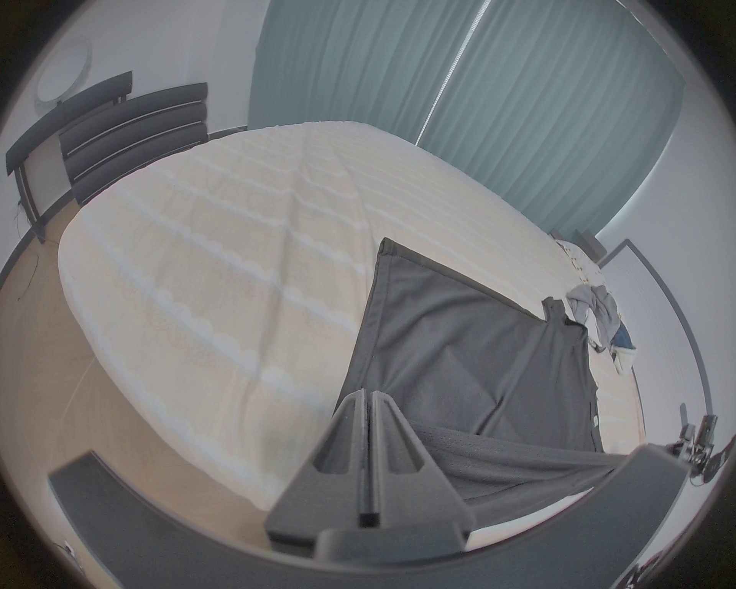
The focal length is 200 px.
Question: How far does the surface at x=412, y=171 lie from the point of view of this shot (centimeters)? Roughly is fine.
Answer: Roughly 58 centimeters.

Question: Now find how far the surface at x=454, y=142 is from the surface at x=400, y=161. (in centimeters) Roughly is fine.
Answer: Roughly 93 centimeters.

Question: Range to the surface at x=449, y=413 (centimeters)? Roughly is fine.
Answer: Roughly 16 centimeters.

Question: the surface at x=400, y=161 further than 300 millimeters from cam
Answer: Yes.

